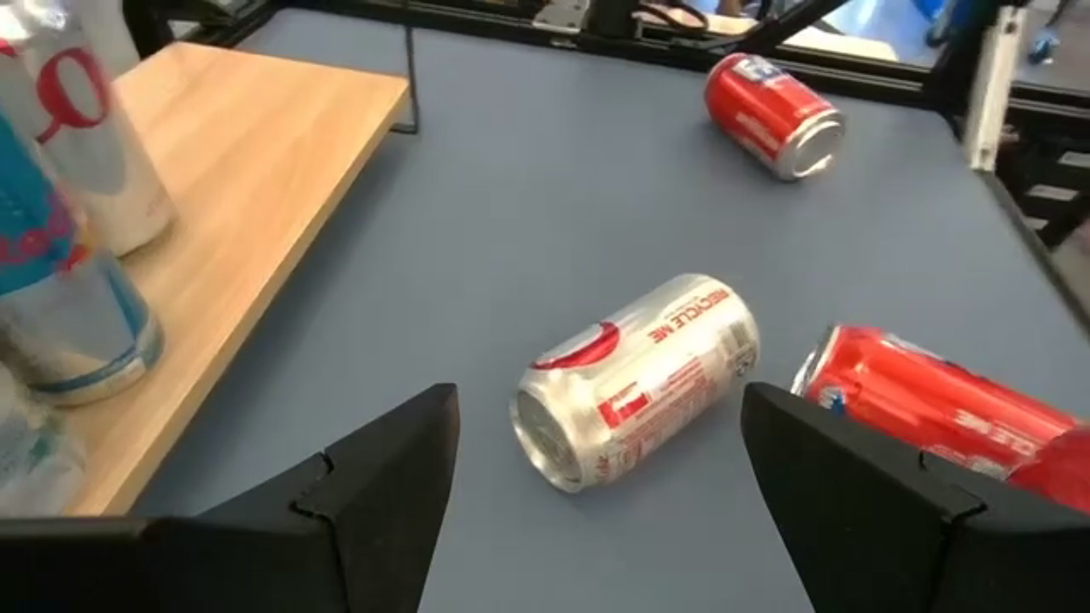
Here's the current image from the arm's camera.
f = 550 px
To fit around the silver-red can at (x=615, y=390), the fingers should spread 61 mm.
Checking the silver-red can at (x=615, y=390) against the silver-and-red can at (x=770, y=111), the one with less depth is the silver-red can.
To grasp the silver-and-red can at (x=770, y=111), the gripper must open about 67 mm.
